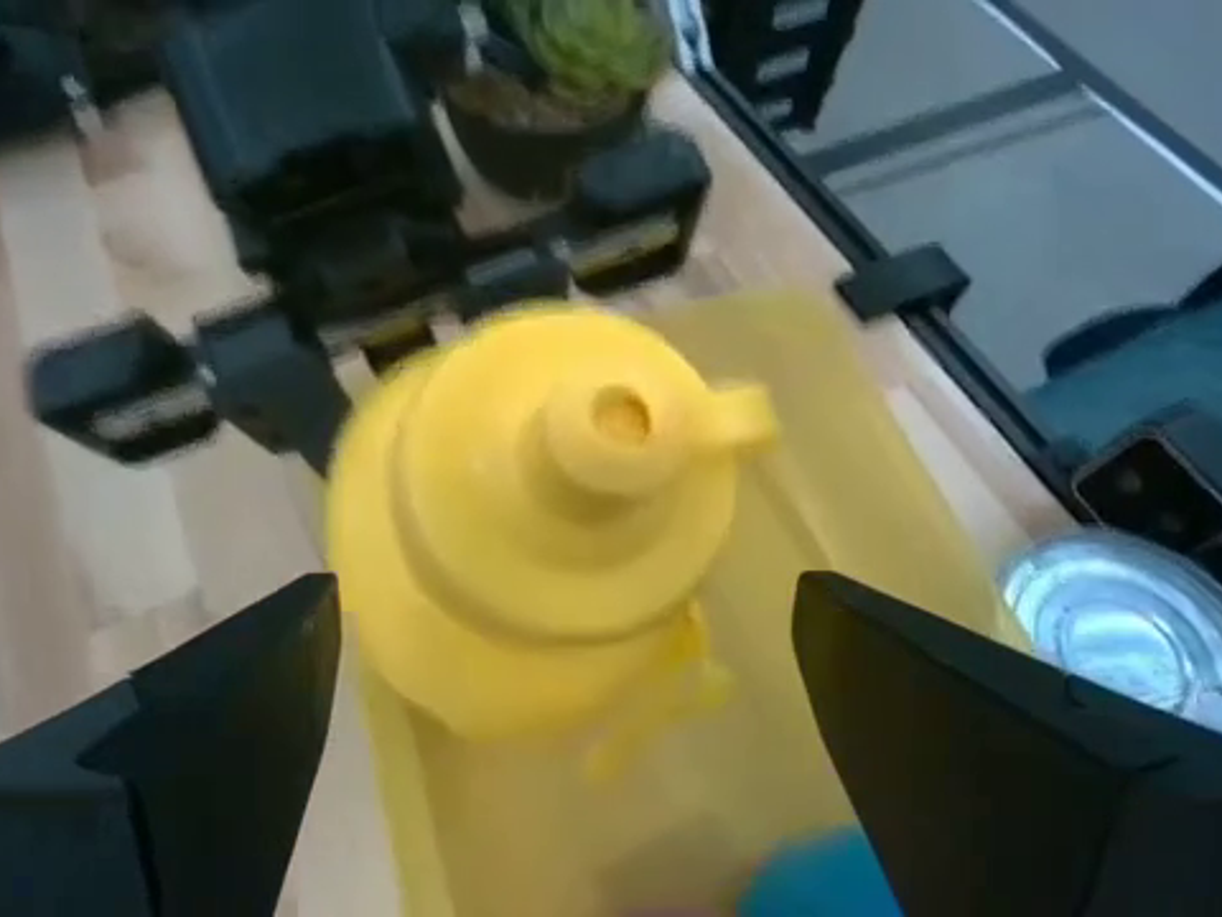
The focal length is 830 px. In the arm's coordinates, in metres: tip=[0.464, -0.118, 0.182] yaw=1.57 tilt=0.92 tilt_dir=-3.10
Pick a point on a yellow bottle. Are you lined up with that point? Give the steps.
Yellow bottle: at (533, 482)
Going straight down, the gripper lands at: (582, 609)
Error right in the image ≈ -0.006 m
Error up in the image ≈ 0.009 m
Image right, in the arm's axes = (cos(yaw), sin(yaw)) = (cos(1.57), sin(1.57)) = (0.001, 1.000)
Image up, in the arm's axes = (-sin(yaw), cos(yaw)) = (-1.000, 0.001)
Move = error right × image right + error up × image up = -0.006 × (0.001, 1.000) + 0.009 × (-1.000, 0.001) = (-0.009, -0.006) m
New position = tip + move = (0.464, -0.118) + (-0.009, -0.006) = (0.455, -0.124) m
Length of the move = √((-0.009)² + (-0.006)²) = 0.011 m
Lined up (within 0.02 m)? 0.011 < 0.02, so yes
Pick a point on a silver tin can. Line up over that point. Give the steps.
Silver tin can: at (1131, 620)
Going straight down, the gripper lands at: (582, 609)
Error right in the image ≈ 0.186 m
Error up in the image ≈ 0.059 m
Image right, in the arm's axes = (cos(yaw), sin(yaw)) = (cos(1.57), sin(1.57)) = (0.001, 1.000)
Image up, in the arm's axes = (-sin(yaw), cos(yaw)) = (-1.000, 0.001)
Move = error right × image right + error up × image up = 0.186 × (0.001, 1.000) + 0.059 × (-1.000, 0.001) = (-0.059, 0.186) m
New position = tip + move = (0.464, -0.118) + (-0.059, 0.186) = (0.405, 0.068) m
Length of the move = √((-0.059)² + 0.186²) = 0.195 m
Lined up before moving (within 0.02 m)? 0.195 ≥ 0.02, so no
